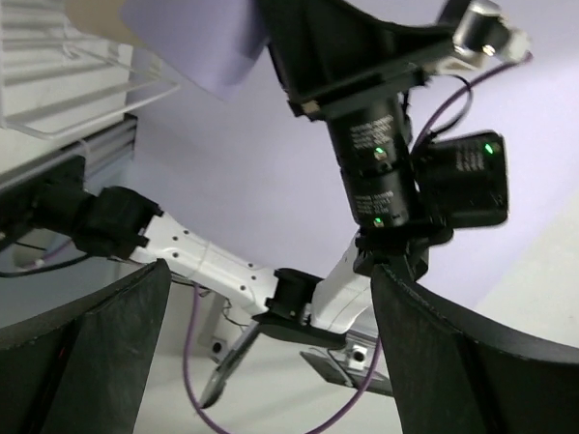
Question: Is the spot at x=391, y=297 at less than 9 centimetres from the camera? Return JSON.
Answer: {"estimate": false}

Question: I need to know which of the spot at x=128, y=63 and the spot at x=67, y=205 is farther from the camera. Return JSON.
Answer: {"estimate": "spot at x=128, y=63"}

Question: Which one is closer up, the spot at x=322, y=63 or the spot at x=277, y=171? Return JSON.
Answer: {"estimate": "spot at x=322, y=63"}

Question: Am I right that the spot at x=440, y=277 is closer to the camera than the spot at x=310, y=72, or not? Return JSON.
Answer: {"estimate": false}

